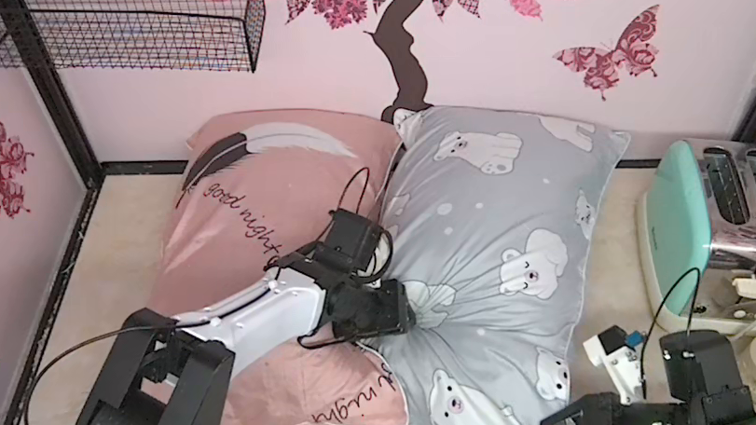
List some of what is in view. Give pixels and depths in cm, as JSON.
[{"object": "black wire basket", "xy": [173, 16], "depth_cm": 81.9}, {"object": "mint green chrome toaster", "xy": [735, 225], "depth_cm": 89.5}]
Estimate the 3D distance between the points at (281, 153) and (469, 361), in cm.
44.3
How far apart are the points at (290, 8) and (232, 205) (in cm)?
32.5
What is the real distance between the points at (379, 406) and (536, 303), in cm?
23.8
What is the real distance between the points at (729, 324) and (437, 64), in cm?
60.9
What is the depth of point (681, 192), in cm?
96.3
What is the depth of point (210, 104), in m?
1.278
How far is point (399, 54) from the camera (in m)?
1.126
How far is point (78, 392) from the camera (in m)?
0.963
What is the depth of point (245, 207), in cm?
98.0
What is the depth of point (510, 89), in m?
1.183
